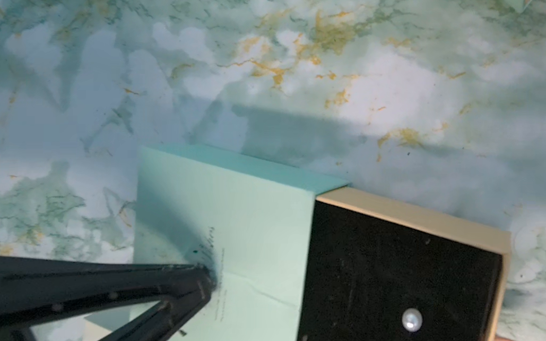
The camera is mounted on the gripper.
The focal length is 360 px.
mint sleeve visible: Yes.
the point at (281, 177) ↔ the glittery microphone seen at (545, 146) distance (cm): No glittery microphone in this image.
